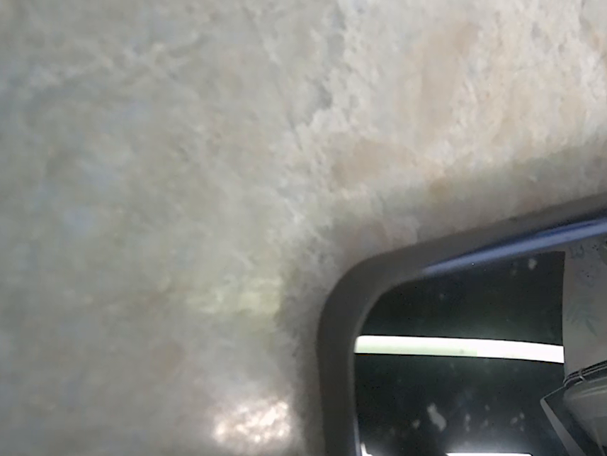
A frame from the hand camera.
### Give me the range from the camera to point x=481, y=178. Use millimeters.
101 millimeters.

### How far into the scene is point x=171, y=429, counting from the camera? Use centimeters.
7.8 centimeters.

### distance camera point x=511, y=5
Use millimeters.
97 millimeters.

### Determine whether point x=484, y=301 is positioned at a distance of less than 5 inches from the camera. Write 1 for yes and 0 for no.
1

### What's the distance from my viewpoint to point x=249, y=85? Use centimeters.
7.5 centimeters.

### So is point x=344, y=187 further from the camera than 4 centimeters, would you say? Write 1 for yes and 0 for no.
1

